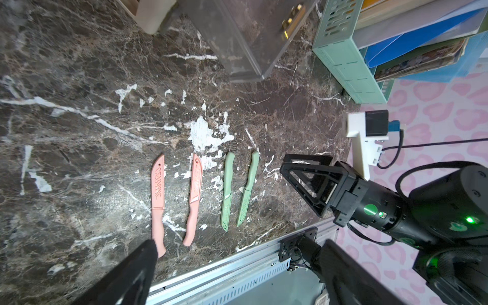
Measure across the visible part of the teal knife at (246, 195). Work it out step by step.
Real size ≈ 16.8 cm
Edge pixels: (240, 225), (256, 151)
Size in the image = √((256 − 240)² + (225 − 151)²) = 76 px
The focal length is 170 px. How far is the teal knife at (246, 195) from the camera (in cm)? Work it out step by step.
Depth = focal length × real size ÷ size in the image = 170 × 16.8 ÷ 76 = 37.6 cm
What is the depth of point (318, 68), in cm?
45.3
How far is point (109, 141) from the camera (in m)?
0.232
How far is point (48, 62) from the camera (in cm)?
18.7
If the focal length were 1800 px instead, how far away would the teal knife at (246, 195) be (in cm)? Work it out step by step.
Depth = focal length × real size ÷ size in the image = 1800 × 16.8 ÷ 76 = 397.9 cm
